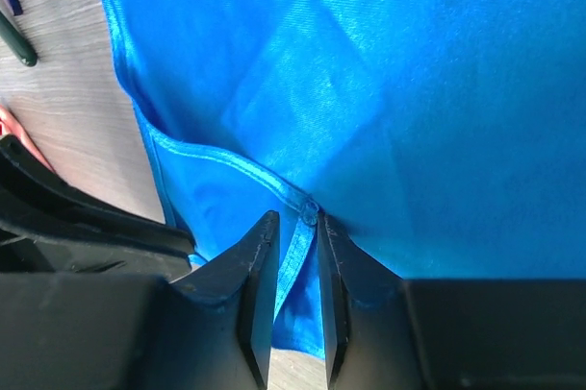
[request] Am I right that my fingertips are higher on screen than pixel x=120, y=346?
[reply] Yes
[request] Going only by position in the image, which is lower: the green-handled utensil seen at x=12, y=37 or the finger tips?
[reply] The finger tips
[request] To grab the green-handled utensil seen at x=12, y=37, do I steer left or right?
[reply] Left
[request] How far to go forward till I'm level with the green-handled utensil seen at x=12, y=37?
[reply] About 0.180 m
